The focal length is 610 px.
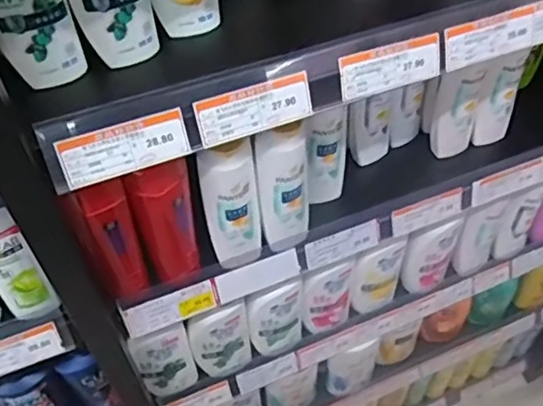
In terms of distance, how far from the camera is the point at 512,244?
3.137 ft

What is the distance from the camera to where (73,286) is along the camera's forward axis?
0.543 m

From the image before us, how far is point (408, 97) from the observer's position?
71.8 centimetres

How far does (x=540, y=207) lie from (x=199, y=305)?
549 mm

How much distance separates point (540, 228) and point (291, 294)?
17.56 inches

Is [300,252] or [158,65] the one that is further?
[300,252]

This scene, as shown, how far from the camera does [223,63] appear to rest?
0.552 meters

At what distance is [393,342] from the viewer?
1112mm

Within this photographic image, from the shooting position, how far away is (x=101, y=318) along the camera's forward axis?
1.971 ft

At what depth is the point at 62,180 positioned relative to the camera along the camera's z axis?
455 millimetres

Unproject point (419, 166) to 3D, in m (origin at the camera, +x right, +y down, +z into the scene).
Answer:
(0.189, -0.047, 0.774)

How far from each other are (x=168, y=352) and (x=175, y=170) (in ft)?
1.038

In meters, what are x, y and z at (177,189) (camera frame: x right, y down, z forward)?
(-0.086, -0.013, 0.560)

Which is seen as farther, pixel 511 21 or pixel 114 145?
pixel 511 21

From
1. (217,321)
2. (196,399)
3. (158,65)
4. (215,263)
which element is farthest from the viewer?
(196,399)

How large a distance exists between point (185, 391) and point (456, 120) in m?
0.521

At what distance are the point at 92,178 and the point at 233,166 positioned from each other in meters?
0.136

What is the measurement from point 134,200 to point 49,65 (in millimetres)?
138

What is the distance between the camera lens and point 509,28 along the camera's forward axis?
533mm

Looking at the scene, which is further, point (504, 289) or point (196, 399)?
point (504, 289)

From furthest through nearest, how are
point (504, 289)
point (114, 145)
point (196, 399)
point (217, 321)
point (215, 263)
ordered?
point (504, 289) → point (196, 399) → point (217, 321) → point (215, 263) → point (114, 145)

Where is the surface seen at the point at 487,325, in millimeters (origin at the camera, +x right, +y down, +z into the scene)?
(435, 246, 1228)

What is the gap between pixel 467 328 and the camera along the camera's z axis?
1.225 metres
